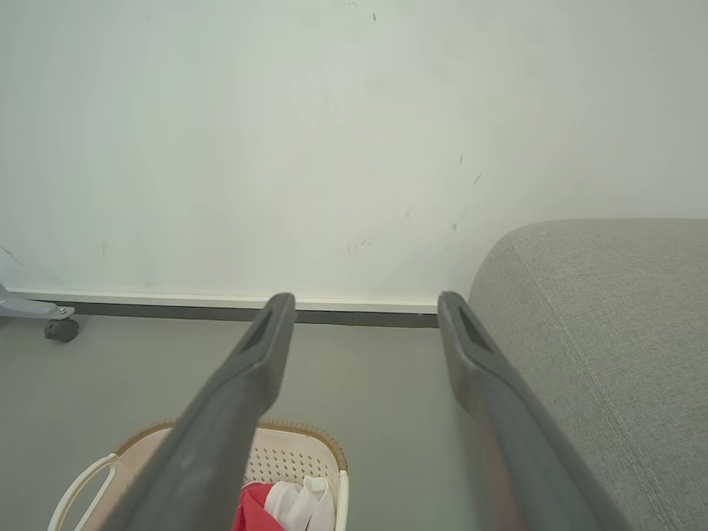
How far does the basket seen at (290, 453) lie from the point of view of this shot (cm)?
~46.8 centimetres.
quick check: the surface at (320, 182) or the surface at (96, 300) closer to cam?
The surface at (320, 182).
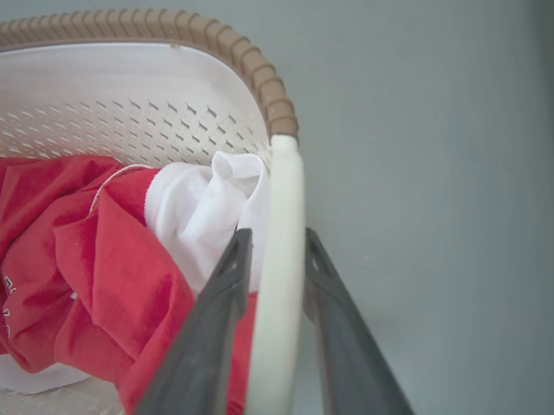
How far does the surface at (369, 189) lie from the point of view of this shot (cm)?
~20.3 centimetres.
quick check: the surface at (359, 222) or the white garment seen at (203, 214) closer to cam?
The white garment seen at (203, 214).
